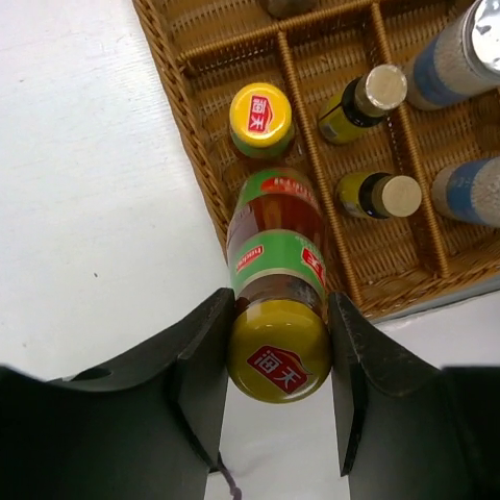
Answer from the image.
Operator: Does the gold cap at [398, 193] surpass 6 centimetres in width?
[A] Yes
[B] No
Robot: B
